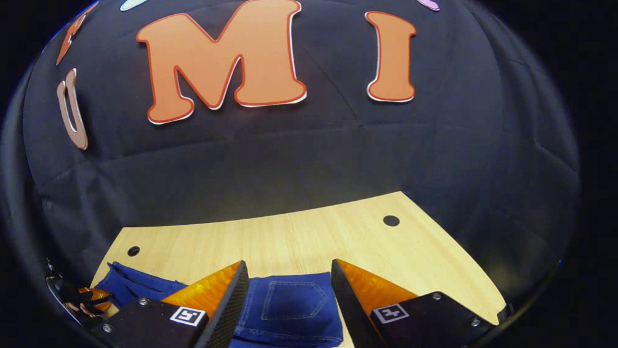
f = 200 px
depth of the jeans seen at [290, 310]
(Unit: inches) A rough figure will do.
=> 11 inches
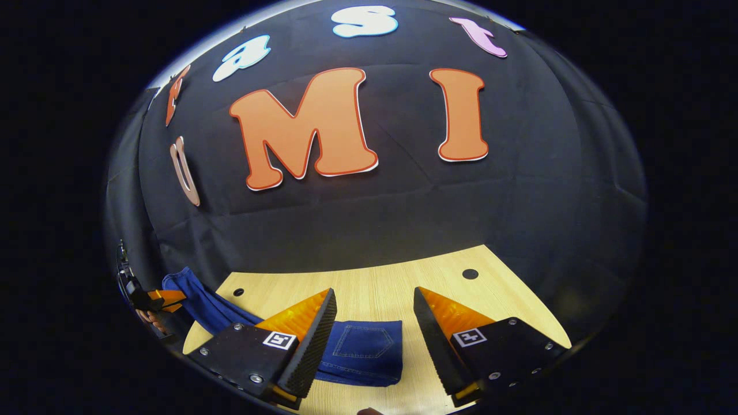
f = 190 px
depth of the worktop seen at [375, 288]
(Unit: inches) A rough figure will do.
=> 20 inches
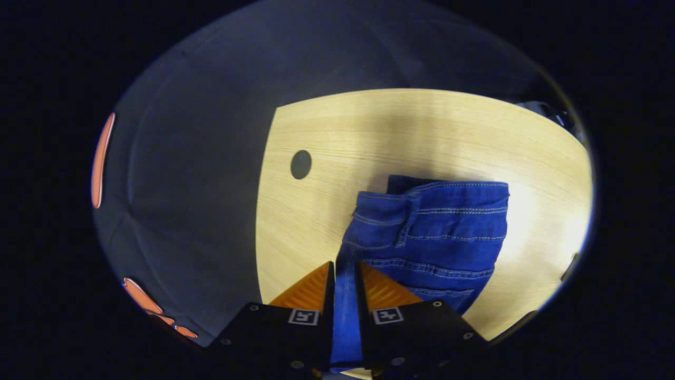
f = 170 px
depth of the table seen at [422, 132]
(Unit: inches) A rough figure will do.
=> 6 inches
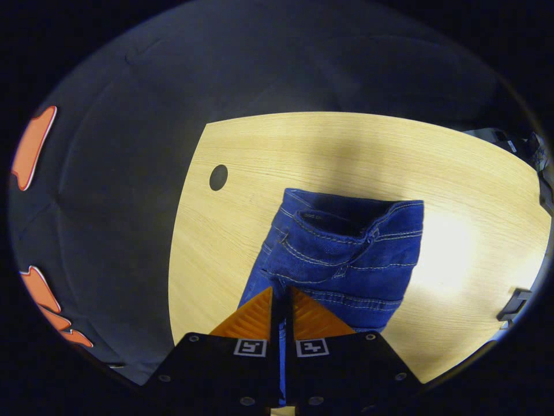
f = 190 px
depth of the light wooden desk seen at [311, 144]
(Unit: inches) A rough figure will do.
=> 9 inches
